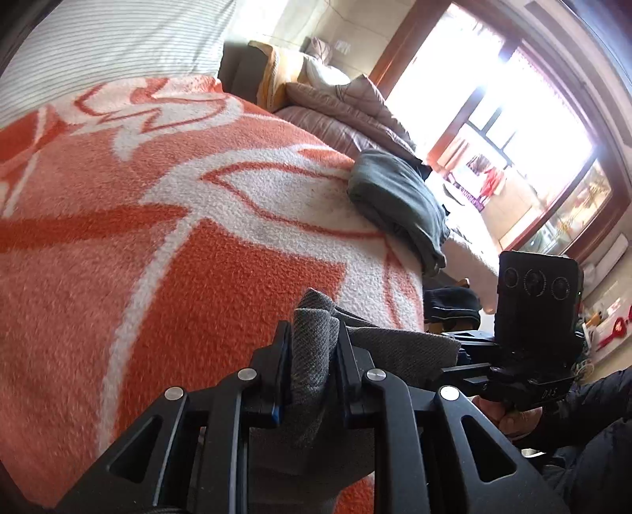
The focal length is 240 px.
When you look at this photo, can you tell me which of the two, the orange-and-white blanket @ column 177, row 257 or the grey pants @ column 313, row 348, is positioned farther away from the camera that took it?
orange-and-white blanket
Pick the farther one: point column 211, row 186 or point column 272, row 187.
point column 272, row 187
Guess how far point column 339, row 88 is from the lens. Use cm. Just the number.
101.2
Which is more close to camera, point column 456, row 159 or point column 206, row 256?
point column 206, row 256
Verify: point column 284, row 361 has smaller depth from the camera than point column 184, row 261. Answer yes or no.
Yes.
